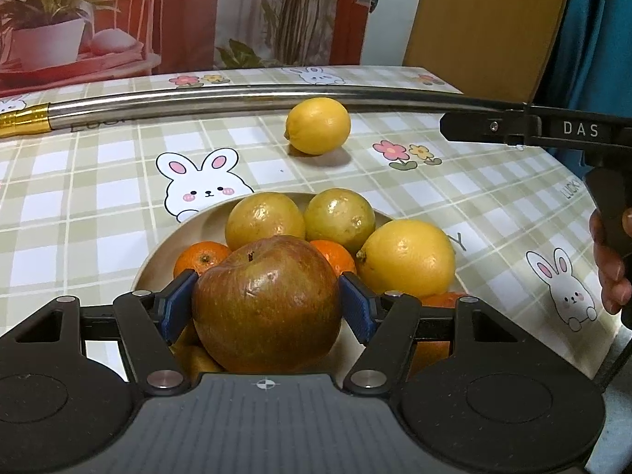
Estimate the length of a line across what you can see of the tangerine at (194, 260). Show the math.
True size ≈ 3.2 cm
Edge pixels: (173, 273), (222, 244)
Apparent size = √((222 − 173)² + (273 − 244)²) = 57 px
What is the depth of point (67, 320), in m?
0.077
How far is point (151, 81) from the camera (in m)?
0.440
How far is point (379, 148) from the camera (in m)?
0.359
